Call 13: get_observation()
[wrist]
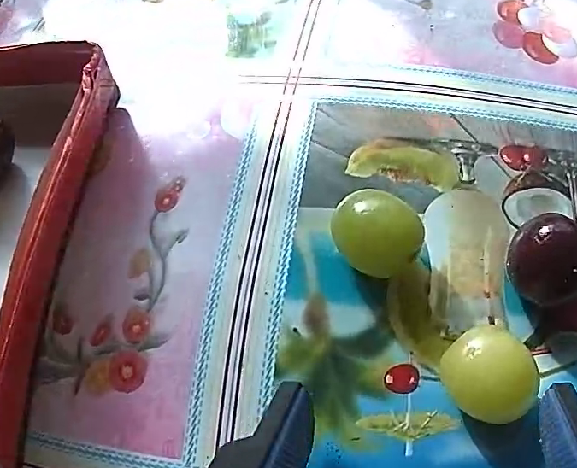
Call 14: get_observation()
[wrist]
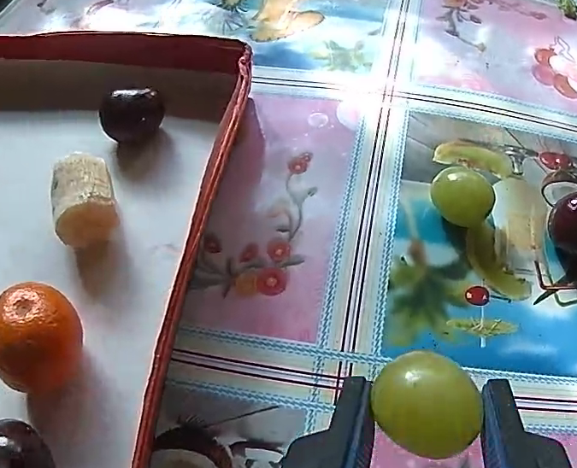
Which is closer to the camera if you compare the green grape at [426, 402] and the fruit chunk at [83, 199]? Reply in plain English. The green grape is closest.
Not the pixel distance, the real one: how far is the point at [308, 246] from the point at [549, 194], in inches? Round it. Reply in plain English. That's roughly 4 inches.
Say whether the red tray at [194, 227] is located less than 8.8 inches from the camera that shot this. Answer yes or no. Yes.
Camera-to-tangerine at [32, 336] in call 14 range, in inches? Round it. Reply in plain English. Roughly 6 inches from the viewpoint.
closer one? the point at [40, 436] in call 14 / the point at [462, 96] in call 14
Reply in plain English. The point at [40, 436] in call 14, it seems.
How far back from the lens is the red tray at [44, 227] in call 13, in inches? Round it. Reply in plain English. The red tray at [44, 227] in call 13 sits about 6 inches away.
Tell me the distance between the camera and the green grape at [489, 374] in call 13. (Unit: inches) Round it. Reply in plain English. About 5 inches.
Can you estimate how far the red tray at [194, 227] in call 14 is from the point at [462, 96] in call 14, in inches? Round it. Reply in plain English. Straight line: 6 inches.
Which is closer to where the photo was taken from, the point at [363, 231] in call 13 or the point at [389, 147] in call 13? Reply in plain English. That's the point at [363, 231] in call 13.
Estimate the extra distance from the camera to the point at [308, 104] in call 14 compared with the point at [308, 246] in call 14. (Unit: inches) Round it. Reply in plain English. Roughly 2 inches.
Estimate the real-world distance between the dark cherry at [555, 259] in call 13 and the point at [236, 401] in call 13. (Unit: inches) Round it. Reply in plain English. Roughly 4 inches in a straight line.
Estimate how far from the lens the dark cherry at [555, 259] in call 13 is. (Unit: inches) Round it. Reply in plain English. Approximately 5 inches.
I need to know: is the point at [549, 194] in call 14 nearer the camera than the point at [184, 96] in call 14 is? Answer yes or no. Yes.
